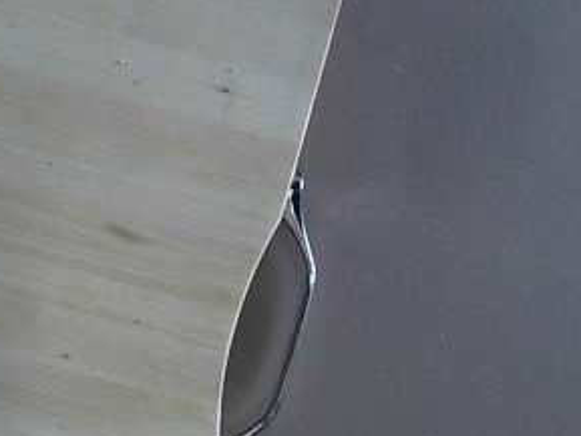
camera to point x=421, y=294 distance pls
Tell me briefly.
Looks like 347 millimeters.

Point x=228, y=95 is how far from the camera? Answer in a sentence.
It's roughly 321 millimeters from the lens.

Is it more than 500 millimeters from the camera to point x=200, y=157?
No.

